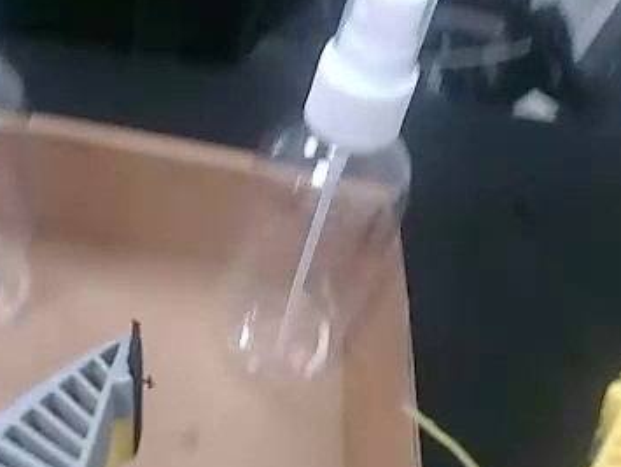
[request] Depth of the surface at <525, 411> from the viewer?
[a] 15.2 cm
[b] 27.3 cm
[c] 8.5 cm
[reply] [b] 27.3 cm
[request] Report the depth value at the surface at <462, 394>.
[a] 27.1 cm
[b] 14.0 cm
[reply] [a] 27.1 cm
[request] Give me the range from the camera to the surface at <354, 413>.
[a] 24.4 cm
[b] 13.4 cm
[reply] [a] 24.4 cm
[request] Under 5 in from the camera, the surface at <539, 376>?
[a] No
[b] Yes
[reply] [a] No
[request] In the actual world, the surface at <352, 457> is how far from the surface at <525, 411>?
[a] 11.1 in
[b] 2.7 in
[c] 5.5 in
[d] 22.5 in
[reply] [b] 2.7 in
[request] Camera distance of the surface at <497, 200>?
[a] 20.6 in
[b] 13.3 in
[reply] [b] 13.3 in
